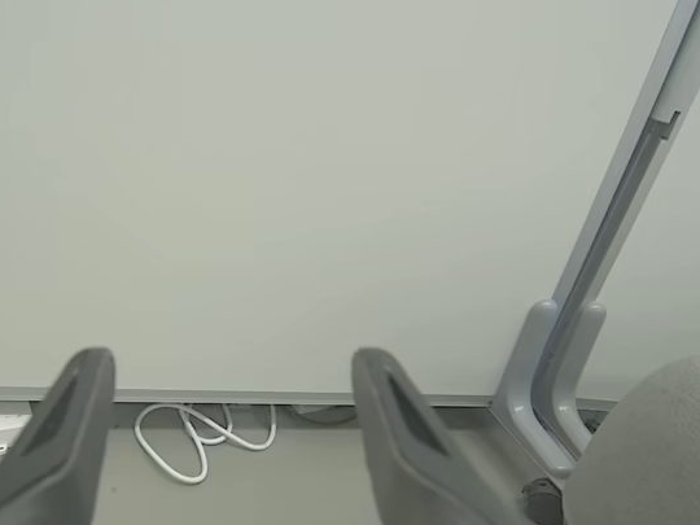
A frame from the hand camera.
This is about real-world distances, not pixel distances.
The Euclidean distance from the point at <291, 499> to the point at <241, 469> measures 0.078 m.
Of the point at <291, 499> and the point at <666, 231>, the one in front from the camera's view is the point at <291, 499>.
The distance between the lens and the point at <287, 406> is 0.945 m.
The distance of the point at <591, 451> from the point at <666, 231> is about 0.372 m.
Comparing the point at <241, 469> with the point at <591, 451>, the nearer to the camera is the point at <591, 451>.
Seen from the camera, the point at <121, 468> lies at a depth of 0.745 m.
From the viewpoint of this photo, the point at <169, 380> is 0.785 m away.
